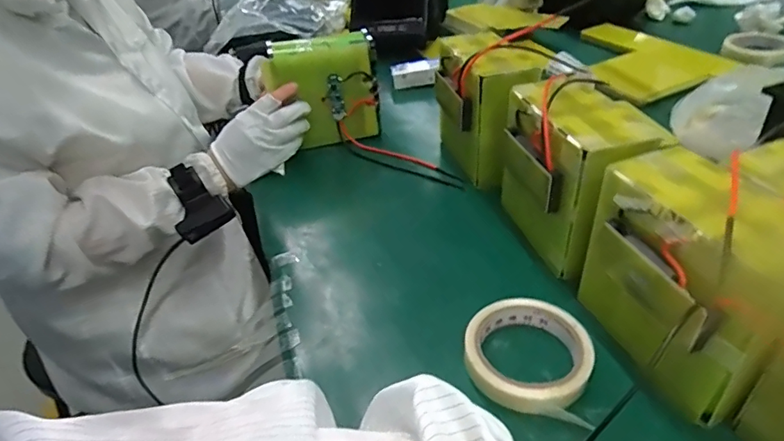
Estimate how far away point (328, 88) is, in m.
0.685
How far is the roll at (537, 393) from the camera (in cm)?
41.1
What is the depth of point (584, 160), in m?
0.448
